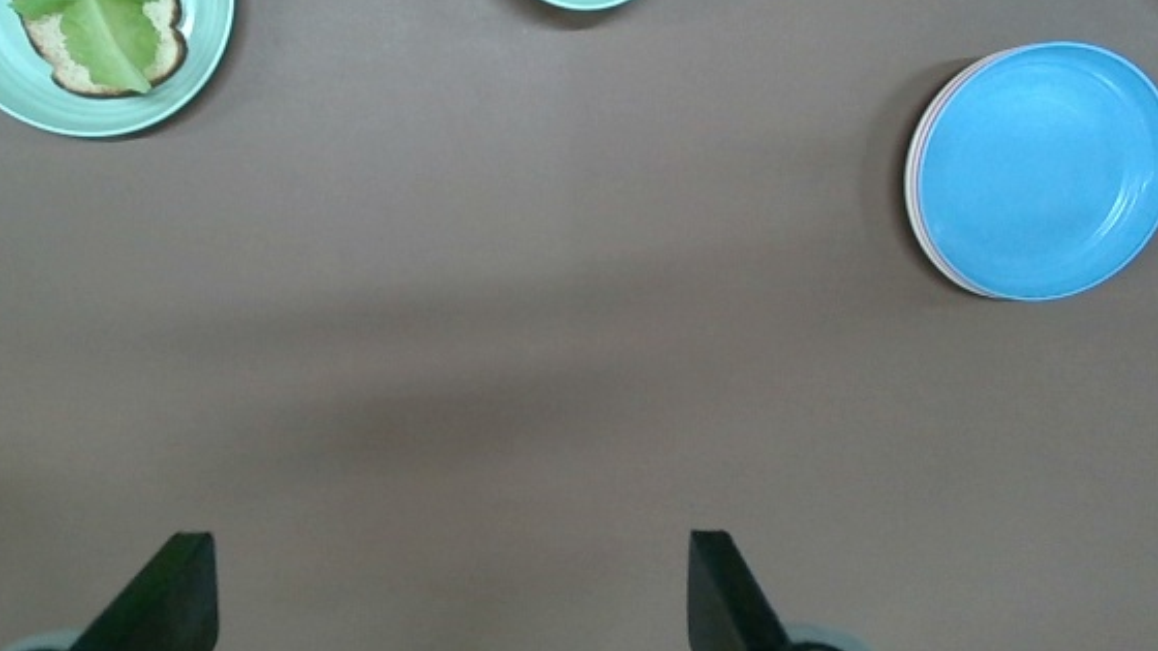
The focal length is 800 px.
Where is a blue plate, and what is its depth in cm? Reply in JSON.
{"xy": [1039, 160], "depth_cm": 62.6}
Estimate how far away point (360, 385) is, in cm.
61.3
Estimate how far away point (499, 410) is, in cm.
62.6
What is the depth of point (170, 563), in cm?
13.5
